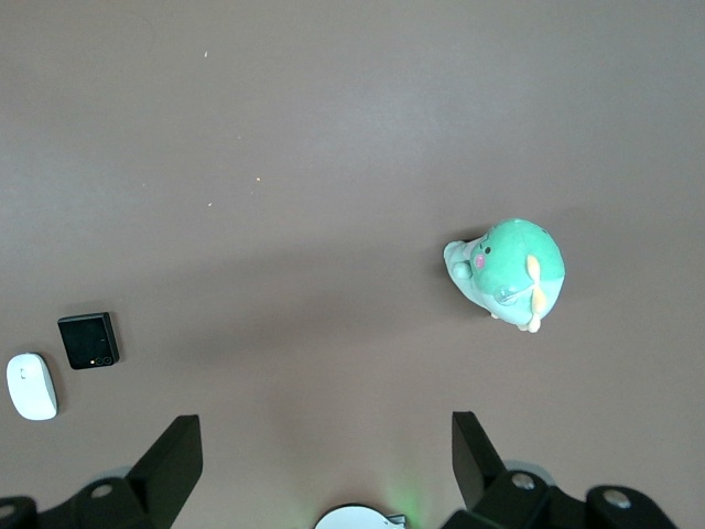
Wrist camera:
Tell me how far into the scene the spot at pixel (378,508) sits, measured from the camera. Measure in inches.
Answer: 28.9 in
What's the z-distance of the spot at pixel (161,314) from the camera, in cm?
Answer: 65.8 cm
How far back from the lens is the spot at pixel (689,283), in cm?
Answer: 65.0 cm
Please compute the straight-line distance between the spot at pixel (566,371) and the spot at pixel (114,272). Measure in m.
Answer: 0.726 m
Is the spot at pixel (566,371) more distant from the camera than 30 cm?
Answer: Yes
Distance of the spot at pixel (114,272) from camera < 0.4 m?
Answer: No
